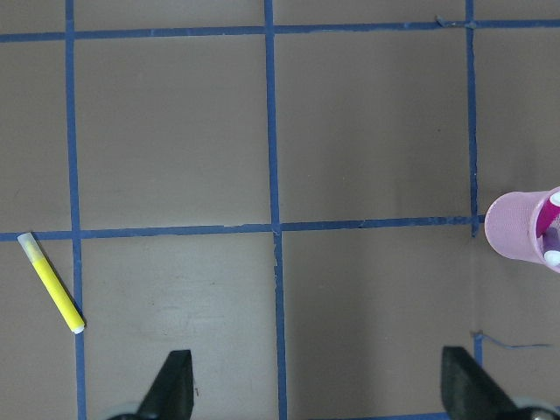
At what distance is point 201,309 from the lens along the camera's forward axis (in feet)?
1.606

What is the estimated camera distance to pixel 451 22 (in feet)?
1.617

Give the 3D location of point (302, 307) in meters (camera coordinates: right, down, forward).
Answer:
(0.022, 0.119, 0.492)

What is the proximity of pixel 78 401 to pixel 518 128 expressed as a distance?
0.631 metres

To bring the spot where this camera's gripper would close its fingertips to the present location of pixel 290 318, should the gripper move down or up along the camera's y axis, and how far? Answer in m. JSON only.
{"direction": "down", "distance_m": 0.075}

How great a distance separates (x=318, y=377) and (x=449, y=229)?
0.791 feet

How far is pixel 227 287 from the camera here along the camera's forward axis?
490 mm

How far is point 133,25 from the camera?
48.6cm

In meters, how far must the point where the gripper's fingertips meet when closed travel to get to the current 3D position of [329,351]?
0.354

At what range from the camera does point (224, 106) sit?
48.8 cm

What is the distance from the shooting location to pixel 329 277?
0.492 m

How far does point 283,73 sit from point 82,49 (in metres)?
0.242

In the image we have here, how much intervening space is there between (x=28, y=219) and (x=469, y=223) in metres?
0.534

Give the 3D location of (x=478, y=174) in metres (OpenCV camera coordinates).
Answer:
(0.238, -0.042, 0.495)

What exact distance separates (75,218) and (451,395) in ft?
1.536

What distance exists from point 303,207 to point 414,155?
0.150m

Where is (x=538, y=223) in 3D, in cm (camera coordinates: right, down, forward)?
(26.0, 1.5, 41.2)

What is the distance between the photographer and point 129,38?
1.593 ft

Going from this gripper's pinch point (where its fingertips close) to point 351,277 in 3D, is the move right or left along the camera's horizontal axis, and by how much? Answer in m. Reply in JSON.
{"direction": "right", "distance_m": 0.070}

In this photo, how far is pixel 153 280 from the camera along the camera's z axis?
1.602 feet

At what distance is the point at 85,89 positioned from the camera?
48.5 centimetres

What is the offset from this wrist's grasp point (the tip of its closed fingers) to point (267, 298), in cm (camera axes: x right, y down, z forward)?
(-3.2, 5.0, 33.0)
